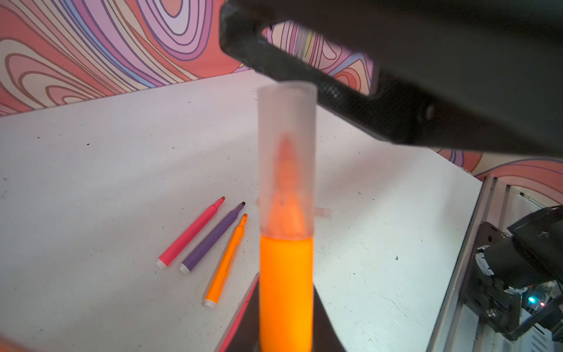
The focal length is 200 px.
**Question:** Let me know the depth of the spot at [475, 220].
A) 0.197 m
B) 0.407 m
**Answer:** B

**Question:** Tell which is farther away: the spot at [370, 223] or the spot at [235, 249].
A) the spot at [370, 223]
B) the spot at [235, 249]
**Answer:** A

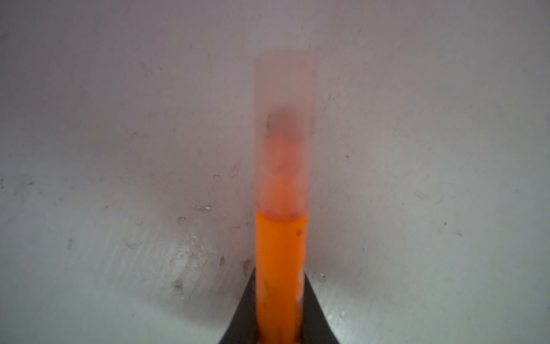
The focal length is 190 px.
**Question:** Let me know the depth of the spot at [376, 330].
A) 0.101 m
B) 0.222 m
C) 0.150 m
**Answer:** A

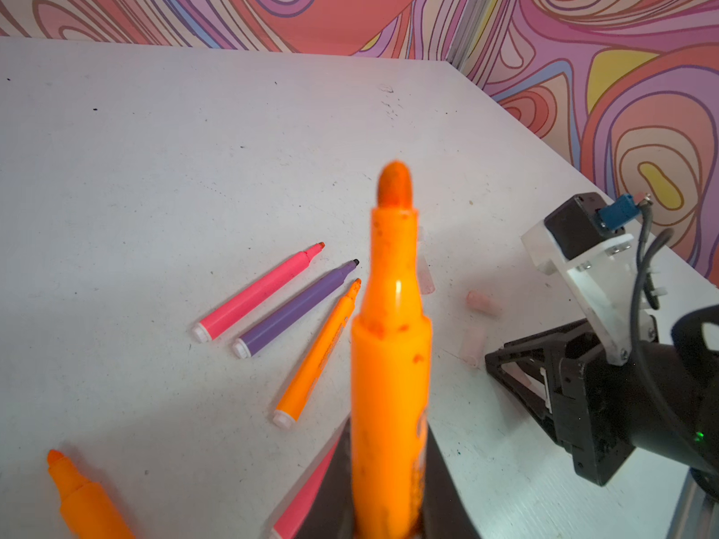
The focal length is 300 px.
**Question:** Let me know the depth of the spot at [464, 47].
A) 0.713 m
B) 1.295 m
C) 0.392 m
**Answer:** A

